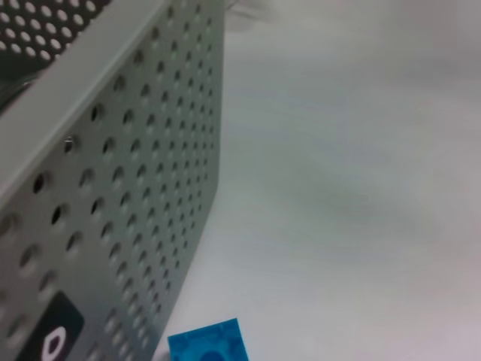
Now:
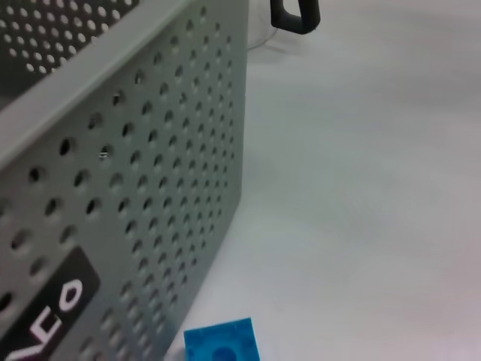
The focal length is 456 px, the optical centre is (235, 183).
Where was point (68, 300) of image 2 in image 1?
[51, 351]
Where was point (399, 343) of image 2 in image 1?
[387, 330]
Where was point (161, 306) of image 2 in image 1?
[146, 320]
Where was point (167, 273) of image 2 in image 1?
[152, 285]
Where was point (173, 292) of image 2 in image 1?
[158, 302]
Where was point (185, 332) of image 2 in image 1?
[169, 337]
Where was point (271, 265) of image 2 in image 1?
[253, 256]
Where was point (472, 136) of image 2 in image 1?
[445, 108]
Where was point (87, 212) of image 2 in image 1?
[67, 250]
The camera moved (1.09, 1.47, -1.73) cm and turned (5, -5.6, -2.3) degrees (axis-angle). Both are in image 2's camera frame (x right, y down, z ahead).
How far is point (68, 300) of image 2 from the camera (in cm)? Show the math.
Same point in image 1: (51, 351)
Lens distortion: small
Without the rotation = (51, 351) rotated by (-5, 5.6, 2.3) degrees = (88, 384)
Disparity in y = 384 - 300 = 84 px
Pixels from centre = 384 - 183 = 201 px
Depth = (focal length * move down - pixels from centre * move ahead) / disparity = (456 * 1.47 - 201 * (-1.73)) / 84 = (670.32 - (-347.73)) / 84 = 1018.05 / 84 = 12.1 cm
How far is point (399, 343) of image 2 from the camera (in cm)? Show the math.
Same point in image 1: (387, 330)
Lens distortion: small
Without the rotation = (387, 330) rotated by (-5, 5.6, 2.3) degrees = (437, 390)
Disparity in y = 390 - 343 = 47 px
Pixels from centre = 390 - 183 = 207 px
Depth = (focal length * move down - pixels from centre * move ahead) / disparity = (456 * 1.47 - 207 * (-1.73)) / 47 = (670.32 - (-358.11)) / 47 = 1028.43 / 47 = 21.9 cm
